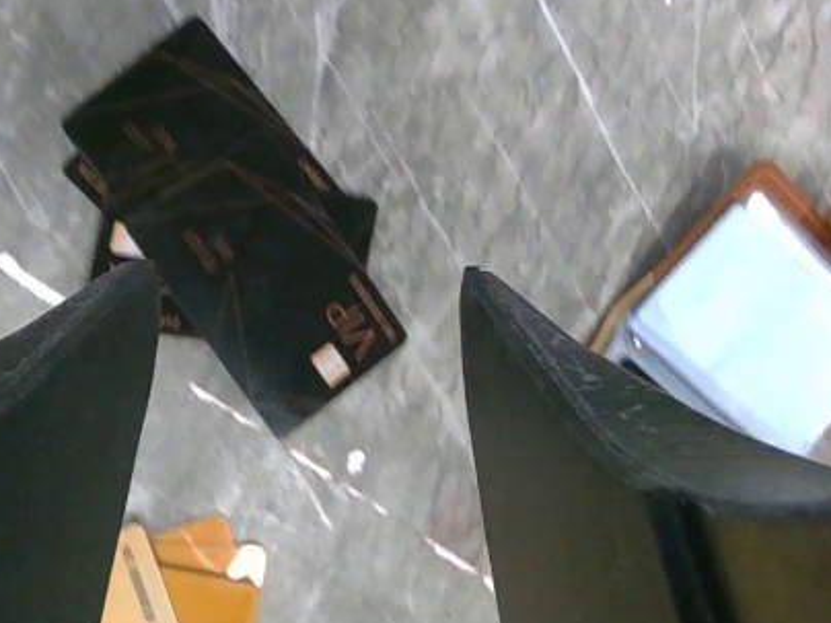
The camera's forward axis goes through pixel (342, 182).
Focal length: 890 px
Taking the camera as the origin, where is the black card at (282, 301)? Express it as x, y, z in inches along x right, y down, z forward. -0.7, 1.5, 11.0
